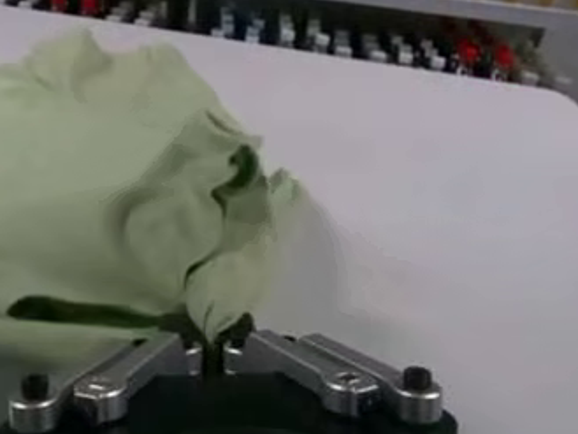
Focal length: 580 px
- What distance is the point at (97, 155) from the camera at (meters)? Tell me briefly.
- Estimated at 0.380 m.
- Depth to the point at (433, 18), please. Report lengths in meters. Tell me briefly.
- The camera is 1.587 m from the point at (433, 18).
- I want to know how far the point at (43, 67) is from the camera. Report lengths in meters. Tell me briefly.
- 0.463 m.
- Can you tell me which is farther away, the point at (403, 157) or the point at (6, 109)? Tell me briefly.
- That's the point at (403, 157).
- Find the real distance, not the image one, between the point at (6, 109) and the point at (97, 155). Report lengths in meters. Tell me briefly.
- It comes to 0.092 m.
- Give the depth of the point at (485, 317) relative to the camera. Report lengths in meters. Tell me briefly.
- It's 0.351 m away.
